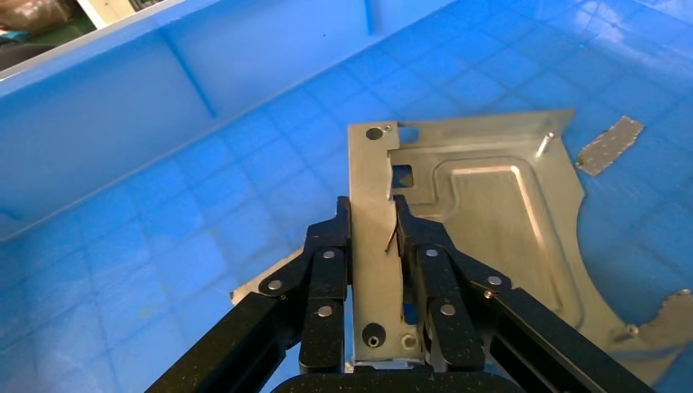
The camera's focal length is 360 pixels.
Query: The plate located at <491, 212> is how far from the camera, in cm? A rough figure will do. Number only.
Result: 19
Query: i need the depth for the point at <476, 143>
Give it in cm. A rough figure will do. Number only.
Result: 21
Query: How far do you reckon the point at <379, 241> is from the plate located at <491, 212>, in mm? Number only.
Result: 76
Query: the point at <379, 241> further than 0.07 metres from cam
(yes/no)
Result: Yes.
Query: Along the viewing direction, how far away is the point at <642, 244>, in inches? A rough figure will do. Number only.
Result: 7
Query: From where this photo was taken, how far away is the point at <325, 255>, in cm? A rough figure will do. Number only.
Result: 12
